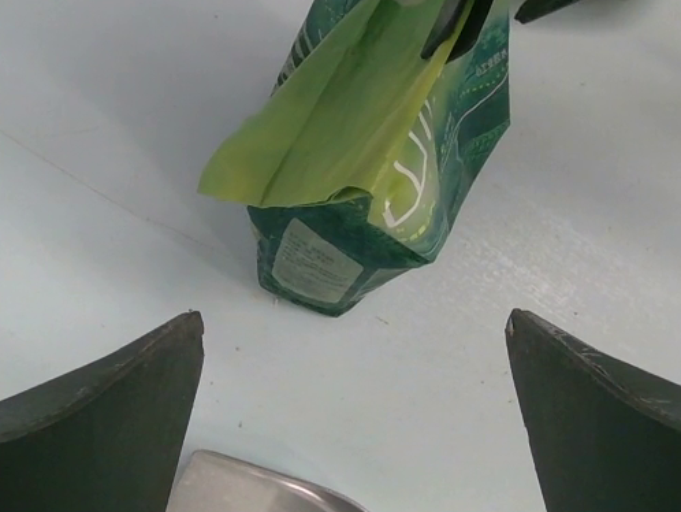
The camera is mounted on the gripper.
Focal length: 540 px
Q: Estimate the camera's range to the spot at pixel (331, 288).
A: 314 mm
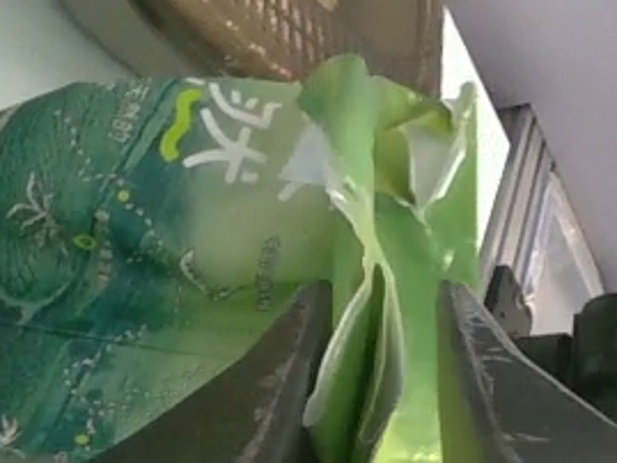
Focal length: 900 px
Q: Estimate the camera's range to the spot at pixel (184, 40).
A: 372 mm
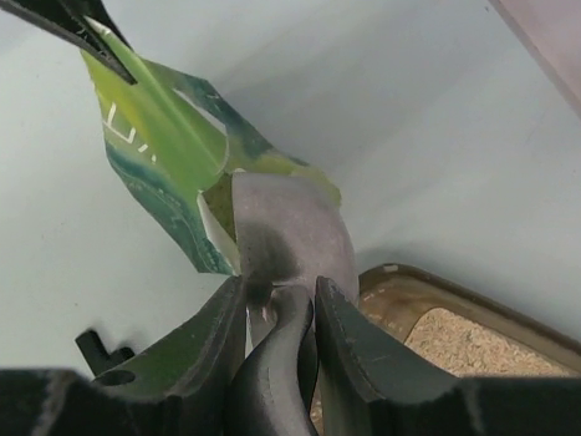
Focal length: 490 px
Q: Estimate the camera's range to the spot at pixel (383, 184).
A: 539 mm
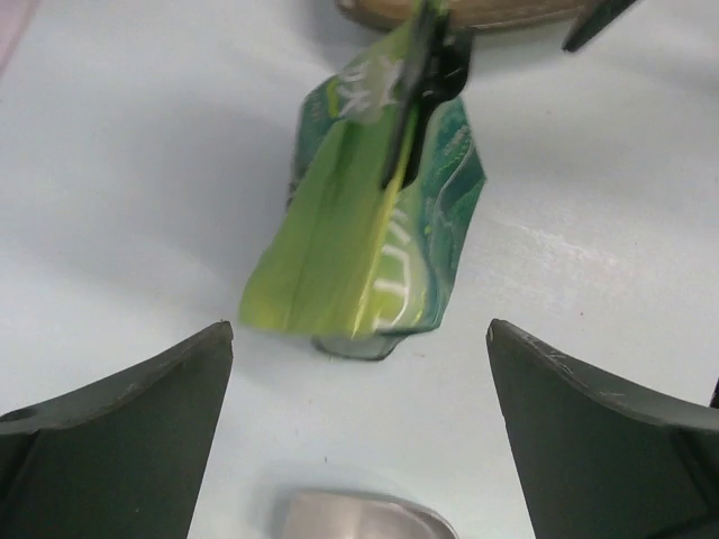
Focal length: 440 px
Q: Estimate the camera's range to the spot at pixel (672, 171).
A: 381 mm
